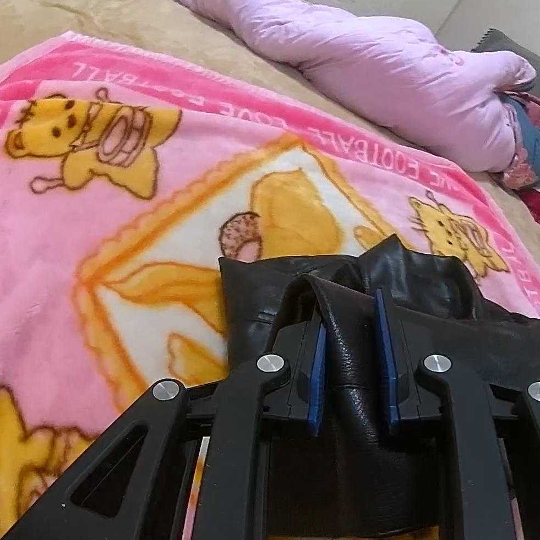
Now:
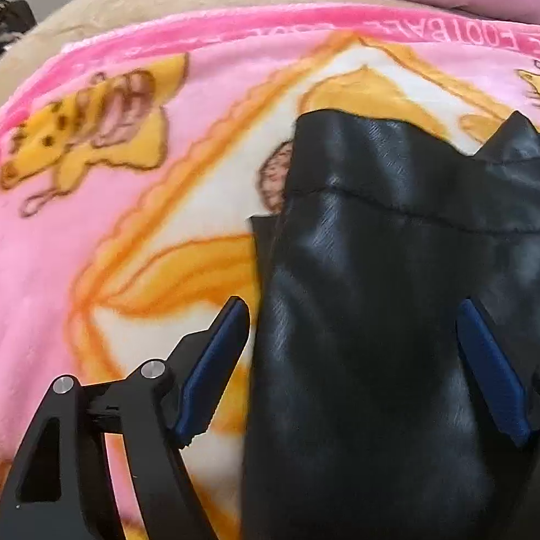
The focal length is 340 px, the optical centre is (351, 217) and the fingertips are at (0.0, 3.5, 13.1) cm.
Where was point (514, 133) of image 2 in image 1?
[389, 248]
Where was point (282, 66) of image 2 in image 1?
[244, 150]
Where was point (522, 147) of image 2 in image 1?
[391, 258]
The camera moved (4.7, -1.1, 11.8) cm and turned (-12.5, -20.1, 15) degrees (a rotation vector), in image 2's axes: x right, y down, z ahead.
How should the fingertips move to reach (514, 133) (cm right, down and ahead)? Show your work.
Same point in image 1: (389, 248)
Lens distortion: too large to triangulate
Estimated depth ≈ 20.7 cm
Right of the camera ≈ 11.1 cm
Down from the camera ≈ -5.7 cm
From the fingertips = (right, down, depth) − fingertips = (11.1, -5.7, 20.7) − (0.0, 3.5, 13.1) = (11.1, -9.2, 7.6) cm
Would closing now pinch that exact spot? no
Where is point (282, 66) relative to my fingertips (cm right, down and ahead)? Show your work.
Same point in image 1: (244, 150)
Lens distortion: large, but it mostly cancels out here
Corrected for the turn = (244, 150) rotated by (12.5, 20.1, -15) degrees = (340, 90)
Disparity in x = 340 − 282 = 58 px
Pixels from centre = 340 − 351 = -11 px
Depth = (focal length × move right − pixels from centre × move ahead) / disparity = (340 × 4.7 − (-11) × 11.8) / 58 = (1598 − (-129.8)) / 58 = 1727.8 / 58 = 29.8 cm
Right of the camera ≈ -6.6 cm
Down from the camera ≈ -14.5 cm
From the fingertips = (right, down, depth) − fingertips = (-6.6, -14.5, 29.8) − (0.0, 3.5, 13.1) = (-6.6, -18.0, 16.7) cm
Would closing now pinch that exact spot? no
